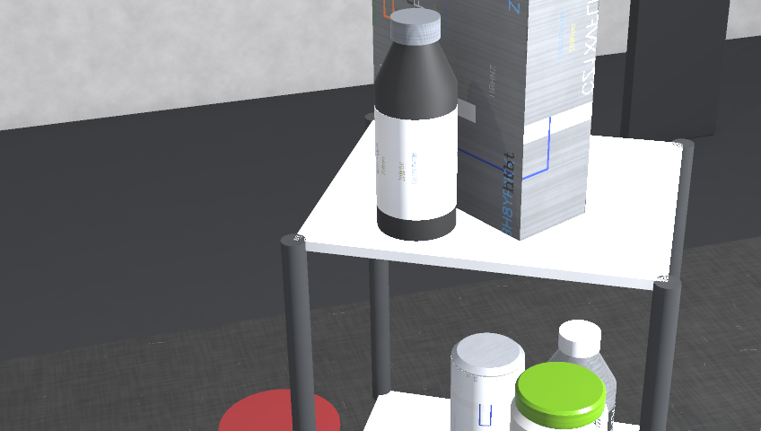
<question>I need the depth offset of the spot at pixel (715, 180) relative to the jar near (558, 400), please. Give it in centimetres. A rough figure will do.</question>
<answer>225</answer>
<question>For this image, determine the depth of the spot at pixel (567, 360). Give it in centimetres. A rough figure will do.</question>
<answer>89</answer>
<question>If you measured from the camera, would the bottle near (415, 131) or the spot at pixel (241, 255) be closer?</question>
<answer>bottle near (415, 131)</answer>
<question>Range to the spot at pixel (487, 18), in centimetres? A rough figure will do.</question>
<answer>73</answer>
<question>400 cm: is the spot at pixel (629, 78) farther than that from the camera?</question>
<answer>no</answer>
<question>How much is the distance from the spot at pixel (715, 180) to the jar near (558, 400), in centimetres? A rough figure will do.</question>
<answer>237</answer>
